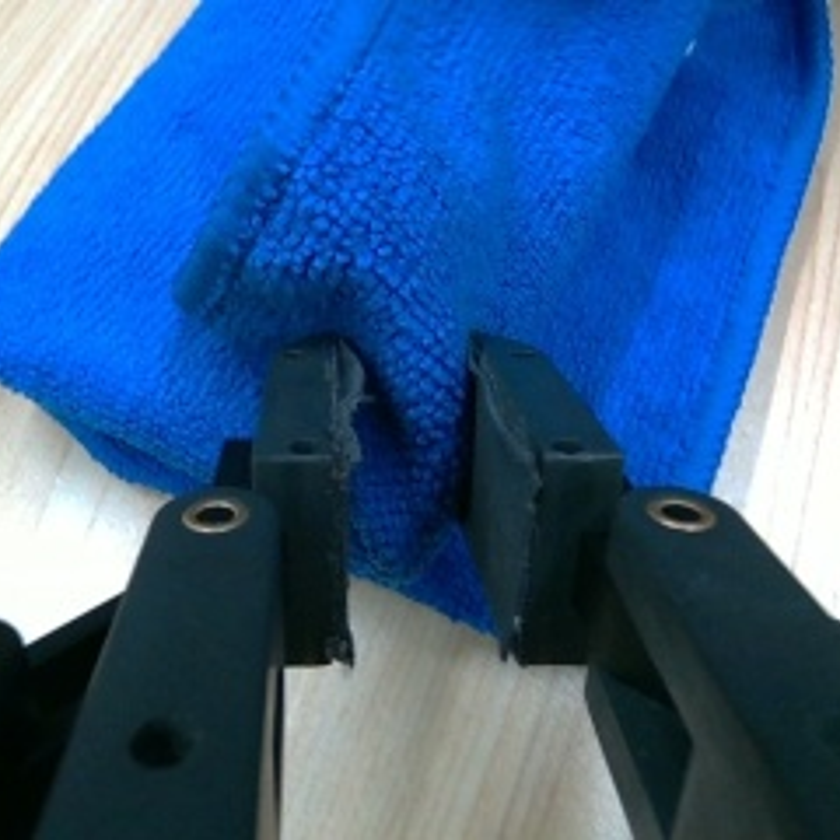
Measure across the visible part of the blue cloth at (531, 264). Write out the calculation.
True span ≈ 12.6 cm
Opposite edges: (132, 94), (750, 357)
Span in the image = √((750 − 132)² + (357 − 94)²) = 672 px
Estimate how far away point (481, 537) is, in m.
0.10
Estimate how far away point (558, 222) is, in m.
0.11
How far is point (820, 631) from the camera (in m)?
0.06
